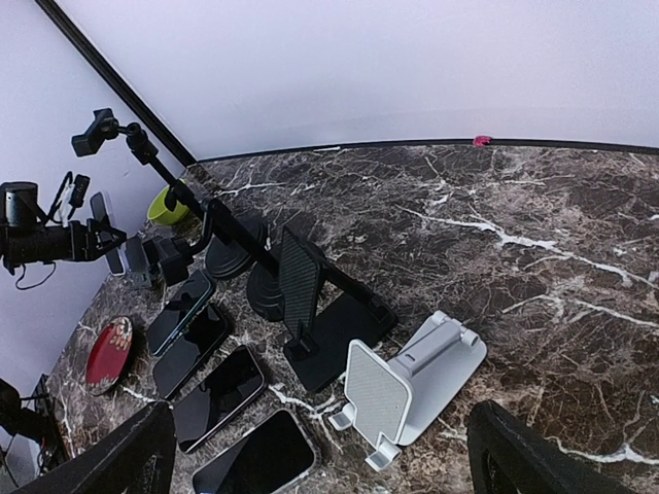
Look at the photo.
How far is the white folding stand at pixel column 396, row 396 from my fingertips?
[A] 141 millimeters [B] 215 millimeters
A
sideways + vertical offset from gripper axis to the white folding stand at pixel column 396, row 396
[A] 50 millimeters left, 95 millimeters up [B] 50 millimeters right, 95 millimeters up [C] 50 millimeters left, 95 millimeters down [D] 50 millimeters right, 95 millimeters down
D
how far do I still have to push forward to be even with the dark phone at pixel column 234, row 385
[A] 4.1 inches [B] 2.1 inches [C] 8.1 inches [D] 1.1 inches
C
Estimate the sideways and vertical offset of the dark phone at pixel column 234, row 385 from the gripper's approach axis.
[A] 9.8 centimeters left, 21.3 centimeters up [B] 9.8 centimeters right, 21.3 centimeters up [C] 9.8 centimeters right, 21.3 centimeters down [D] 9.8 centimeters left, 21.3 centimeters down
D
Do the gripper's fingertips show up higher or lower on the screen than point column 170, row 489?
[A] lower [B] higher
B
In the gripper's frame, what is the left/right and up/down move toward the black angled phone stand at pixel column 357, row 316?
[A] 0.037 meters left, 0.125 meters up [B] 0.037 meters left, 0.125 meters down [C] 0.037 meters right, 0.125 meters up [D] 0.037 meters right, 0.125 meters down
D
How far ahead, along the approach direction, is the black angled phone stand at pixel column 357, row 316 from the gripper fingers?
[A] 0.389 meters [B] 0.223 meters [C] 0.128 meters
B
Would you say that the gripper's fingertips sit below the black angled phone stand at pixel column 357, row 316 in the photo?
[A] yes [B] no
A
